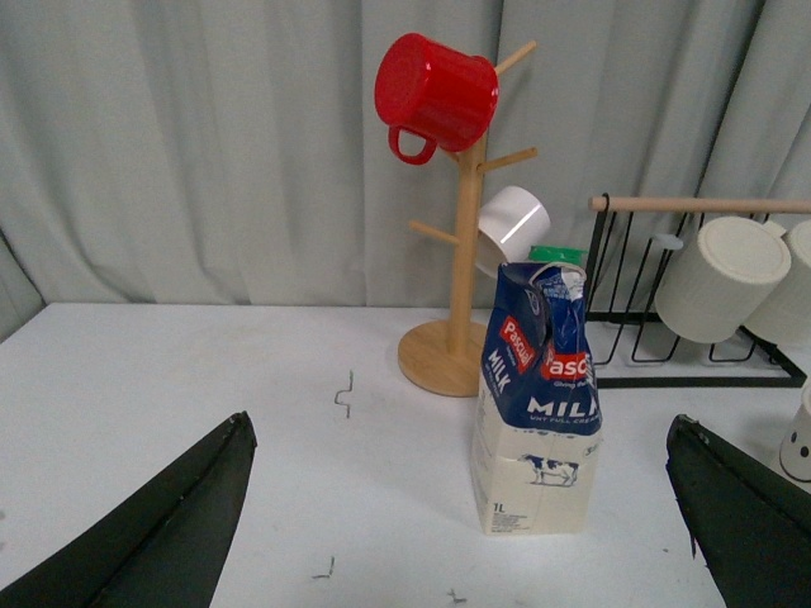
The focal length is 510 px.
The gap between the jaw tips and the cup @ (435, 91) is about 30.1 centimeters.
